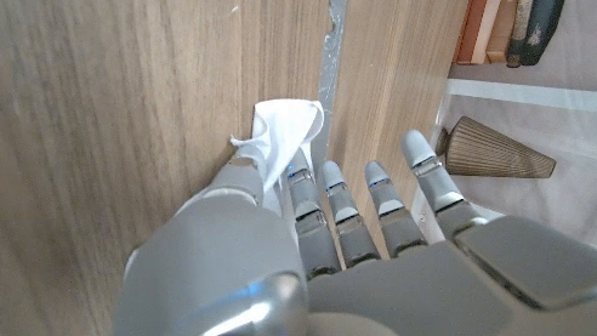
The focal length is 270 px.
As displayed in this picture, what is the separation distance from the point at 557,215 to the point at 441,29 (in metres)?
0.249

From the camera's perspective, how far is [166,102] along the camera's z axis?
0.375 feet

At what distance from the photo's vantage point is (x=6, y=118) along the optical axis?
0.084m

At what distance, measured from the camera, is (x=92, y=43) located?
3.71 inches

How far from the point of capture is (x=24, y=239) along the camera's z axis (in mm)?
93

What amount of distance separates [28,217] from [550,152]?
44.6 centimetres

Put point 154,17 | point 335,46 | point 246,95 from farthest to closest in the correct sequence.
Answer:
1. point 335,46
2. point 246,95
3. point 154,17

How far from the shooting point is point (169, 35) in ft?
0.358

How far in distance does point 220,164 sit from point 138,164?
37mm

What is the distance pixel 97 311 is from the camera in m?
0.115

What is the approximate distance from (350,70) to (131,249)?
0.164 meters

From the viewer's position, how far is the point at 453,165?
0.391m

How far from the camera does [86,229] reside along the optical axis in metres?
0.105

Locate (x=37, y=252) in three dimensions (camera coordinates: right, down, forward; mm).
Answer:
(-92, 28, 96)

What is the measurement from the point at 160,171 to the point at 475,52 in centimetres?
39.6

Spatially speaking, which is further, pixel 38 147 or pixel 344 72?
pixel 344 72

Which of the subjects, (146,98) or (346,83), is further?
(346,83)

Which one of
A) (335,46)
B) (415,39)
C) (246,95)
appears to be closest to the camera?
(246,95)

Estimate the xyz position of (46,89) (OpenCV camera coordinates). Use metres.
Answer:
(-0.078, -0.022, 0.089)

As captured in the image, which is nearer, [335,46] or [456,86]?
[335,46]

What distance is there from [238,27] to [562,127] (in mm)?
370

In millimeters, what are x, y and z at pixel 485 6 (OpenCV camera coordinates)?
(232, -181, 343)

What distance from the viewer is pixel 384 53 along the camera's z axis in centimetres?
22.1
